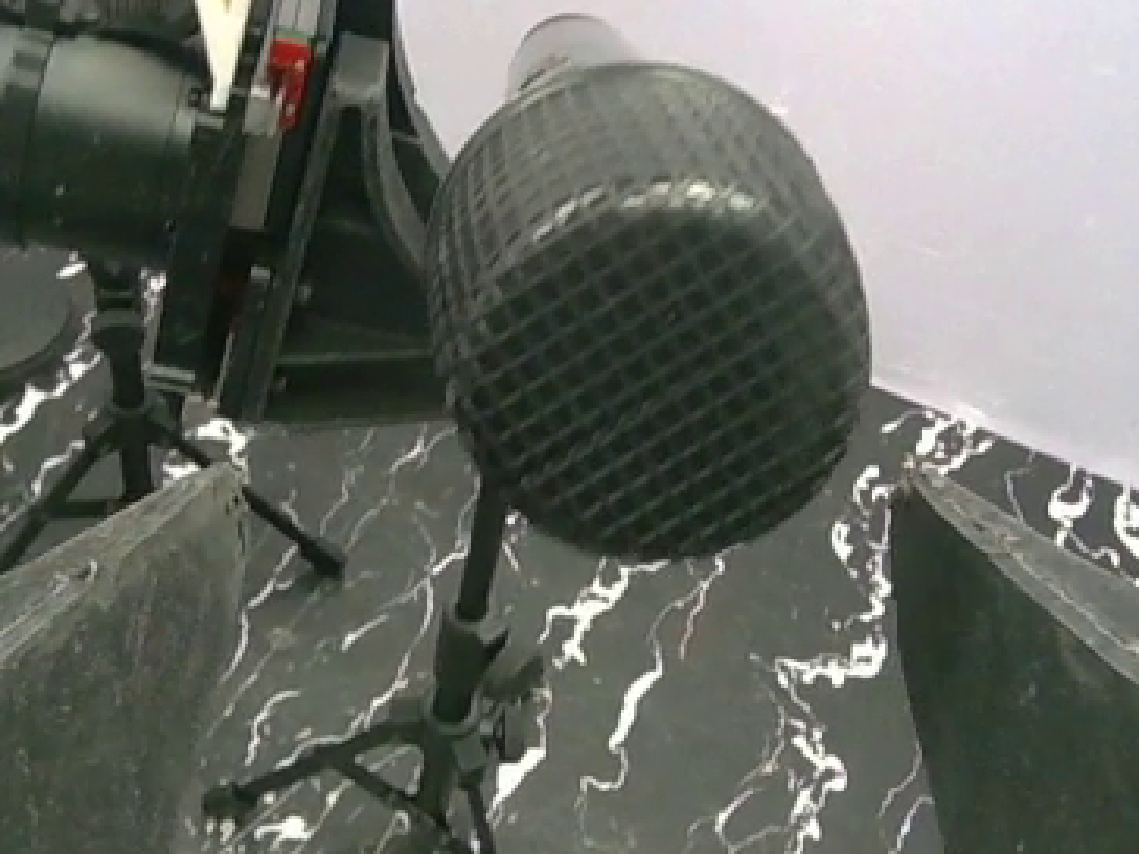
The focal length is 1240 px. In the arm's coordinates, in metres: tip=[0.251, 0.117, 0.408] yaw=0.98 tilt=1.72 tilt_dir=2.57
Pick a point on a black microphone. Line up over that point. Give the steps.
Black microphone: at (651, 318)
Spot straight below the gripper: (560, 502)
Error right in the picture ≈ 0.000 m
Error up in the picture ≈ -0.024 m, ignoring height (the point only appears above the landing spot because of the viewpoint)
Picture right, in the arm's axes = (cos(yaw), sin(yaw)) = (cos(0.98), sin(0.98)) = (0.557, 0.830)
Picture up, in the arm's axes = (-sin(yaw), cos(yaw)) = (-0.830, 0.557)
Move = error right × picture right + error up × picture up = 0.000 × (0.557, 0.830) + (-0.024) × (-0.830, 0.557) = (0.020, -0.013) m
Goal = tip + move = (0.251, 0.117) + (0.020, -0.013) = (0.271, 0.104) m
Distance to move = √(0.020² + (-0.013)²) = 0.024 m
Lined up before the move (within 0.02 m)? 0.024 ≥ 0.02, so no
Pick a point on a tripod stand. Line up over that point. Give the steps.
Tripod stand: at (478, 717)
Spot straight below the gripper: (560, 502)
Error right in the picture ≈ 0.012 m, ignoring height (the point only appears left of the landing spot because of the viewpoint)
Error up in the picture ≈ 0.154 m, ignoring height (the point only appears below the landing spot because of the viewpoint)
Picture right, in the arm's axes = (cos(yaw), sin(yaw)) = (cos(0.98), sin(0.98)) = (0.557, 0.830)
Picture up, in the arm's axes = (-sin(yaw), cos(yaw)) = (-0.830, 0.557)
Move = error right × picture right + error up × picture up = 0.012 × (0.557, 0.830) + 0.154 × (-0.830, 0.557) = (-0.121, 0.096) m
Goal = tip + move = (0.251, 0.117) + (-0.121, 0.096) = (0.130, 0.213) m
Distance to move = √((-0.121)² + 0.096²) = 0.154 m
Lined up before the move (within 0.02 m)? 0.154 ≥ 0.02, so no
